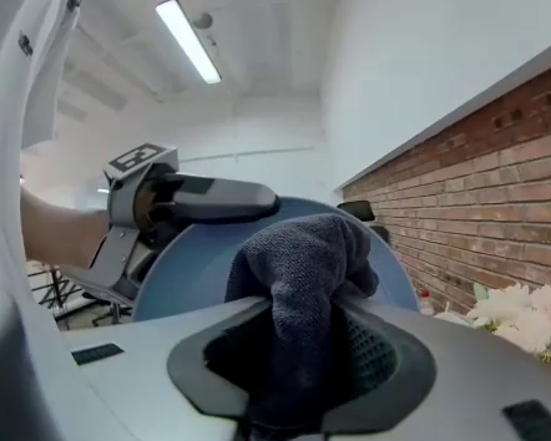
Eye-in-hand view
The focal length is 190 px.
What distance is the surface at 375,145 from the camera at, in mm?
Somewhere near 1161 millimeters.
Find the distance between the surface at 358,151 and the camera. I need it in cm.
About 155.9 centimeters.
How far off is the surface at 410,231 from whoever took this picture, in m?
Maybe 1.072 meters.
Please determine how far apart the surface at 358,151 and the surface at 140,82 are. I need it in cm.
I get 423.3 centimeters.
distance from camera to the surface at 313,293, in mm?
87 millimeters or so.
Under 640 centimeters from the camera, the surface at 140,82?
Yep.
